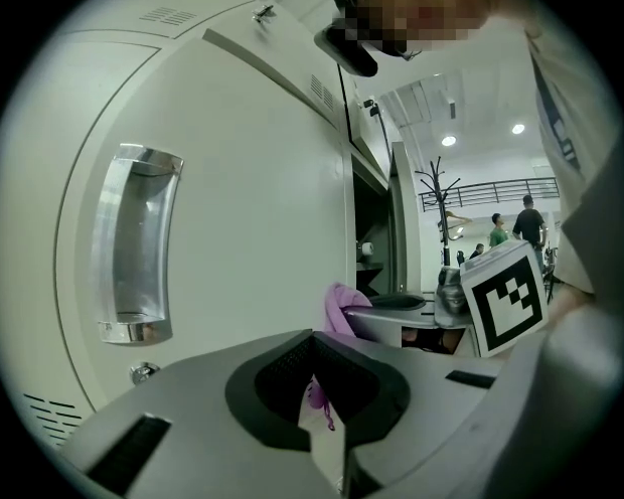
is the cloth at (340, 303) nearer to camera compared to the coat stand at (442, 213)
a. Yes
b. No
a
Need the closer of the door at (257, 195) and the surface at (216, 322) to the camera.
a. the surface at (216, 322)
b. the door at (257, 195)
a
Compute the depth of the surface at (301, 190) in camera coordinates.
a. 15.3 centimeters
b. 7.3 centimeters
a
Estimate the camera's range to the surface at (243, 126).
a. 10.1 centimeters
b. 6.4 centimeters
a
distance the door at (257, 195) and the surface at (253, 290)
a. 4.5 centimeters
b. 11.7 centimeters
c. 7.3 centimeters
c
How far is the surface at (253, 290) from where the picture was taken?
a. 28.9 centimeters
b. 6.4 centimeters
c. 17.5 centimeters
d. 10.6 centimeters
d
